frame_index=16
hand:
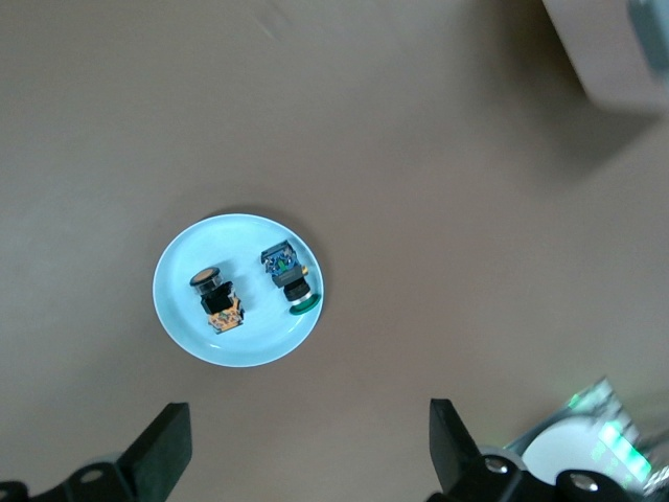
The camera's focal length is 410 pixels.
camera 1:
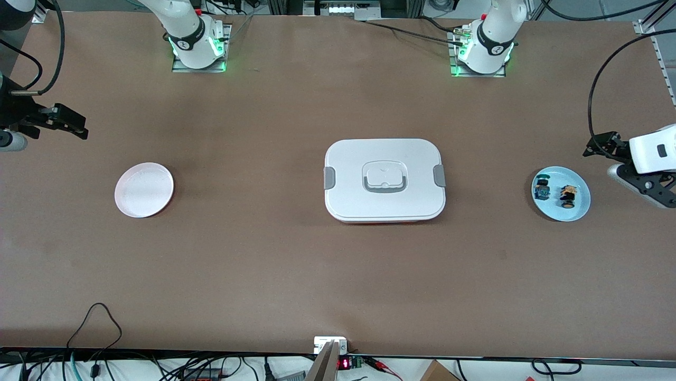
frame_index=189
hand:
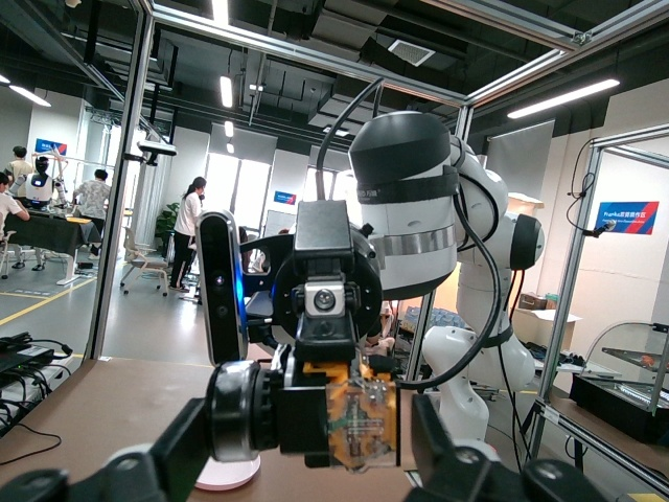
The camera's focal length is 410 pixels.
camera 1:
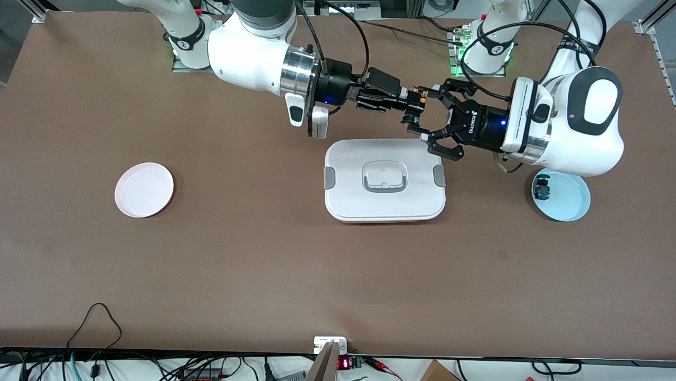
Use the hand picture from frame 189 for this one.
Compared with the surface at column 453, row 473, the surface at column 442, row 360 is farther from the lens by thirty-three inches.
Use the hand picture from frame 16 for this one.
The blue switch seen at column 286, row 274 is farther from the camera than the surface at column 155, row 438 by twelve inches.
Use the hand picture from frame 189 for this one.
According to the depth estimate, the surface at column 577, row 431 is sixty-two inches from the camera.
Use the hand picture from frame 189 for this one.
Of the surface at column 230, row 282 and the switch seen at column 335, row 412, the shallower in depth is the switch seen at column 335, row 412.
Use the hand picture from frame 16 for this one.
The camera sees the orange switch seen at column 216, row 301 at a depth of seventeen inches.
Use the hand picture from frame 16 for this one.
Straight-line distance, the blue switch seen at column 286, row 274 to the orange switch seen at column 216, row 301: three inches.
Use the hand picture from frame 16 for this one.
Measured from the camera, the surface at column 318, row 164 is seventeen inches away.
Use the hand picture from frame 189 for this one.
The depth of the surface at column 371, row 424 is six inches.
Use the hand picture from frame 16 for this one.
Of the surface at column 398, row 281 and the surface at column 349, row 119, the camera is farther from the surface at column 398, row 281.
